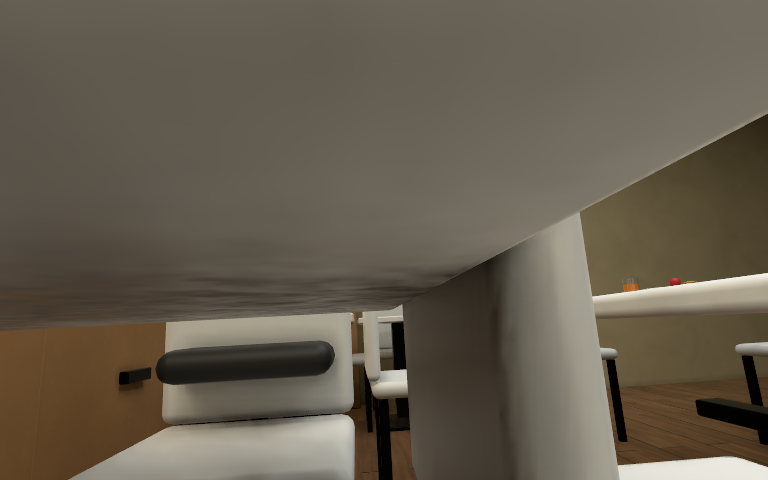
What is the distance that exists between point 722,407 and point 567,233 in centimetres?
181.1

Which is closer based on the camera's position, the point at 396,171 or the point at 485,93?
the point at 485,93

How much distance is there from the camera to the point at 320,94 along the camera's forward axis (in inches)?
1.98

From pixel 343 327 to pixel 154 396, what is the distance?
3.285 ft

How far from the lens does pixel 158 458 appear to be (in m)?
0.712

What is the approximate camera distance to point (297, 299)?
0.366 meters

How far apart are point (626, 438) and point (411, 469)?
122.7cm

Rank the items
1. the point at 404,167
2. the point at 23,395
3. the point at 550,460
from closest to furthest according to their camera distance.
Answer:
the point at 404,167 → the point at 550,460 → the point at 23,395

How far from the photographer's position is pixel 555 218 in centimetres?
12.0

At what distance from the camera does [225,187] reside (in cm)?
8.0

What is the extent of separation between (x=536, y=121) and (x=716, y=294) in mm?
1028

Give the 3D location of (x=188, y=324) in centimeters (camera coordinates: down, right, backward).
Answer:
(19.9, -46.0, -101.0)

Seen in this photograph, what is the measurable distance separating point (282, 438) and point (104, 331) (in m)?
0.817

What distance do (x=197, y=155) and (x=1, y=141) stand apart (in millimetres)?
24

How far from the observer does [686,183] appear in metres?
4.629

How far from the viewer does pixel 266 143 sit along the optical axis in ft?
0.205

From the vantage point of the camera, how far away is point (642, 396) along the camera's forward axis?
11.859 feet

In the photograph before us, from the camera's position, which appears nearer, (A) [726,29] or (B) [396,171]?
(A) [726,29]

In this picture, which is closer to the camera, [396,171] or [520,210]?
[396,171]

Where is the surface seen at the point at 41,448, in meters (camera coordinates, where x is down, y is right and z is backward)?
(0.493, -0.809, -1.013)

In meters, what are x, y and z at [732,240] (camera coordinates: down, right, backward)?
(0.005, 3.679, -4.529)

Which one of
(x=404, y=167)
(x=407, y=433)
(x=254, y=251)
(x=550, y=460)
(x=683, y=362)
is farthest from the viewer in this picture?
(x=683, y=362)

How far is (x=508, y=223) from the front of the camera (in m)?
0.123
